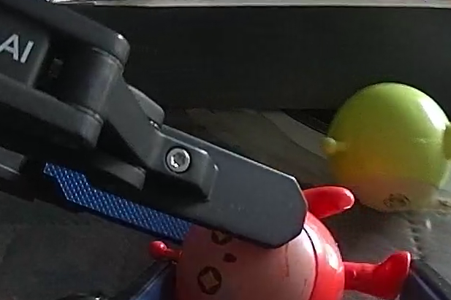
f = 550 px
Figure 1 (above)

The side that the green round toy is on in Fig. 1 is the right.
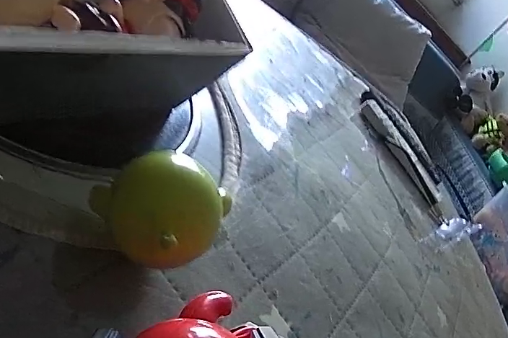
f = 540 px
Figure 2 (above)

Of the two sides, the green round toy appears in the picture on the left.
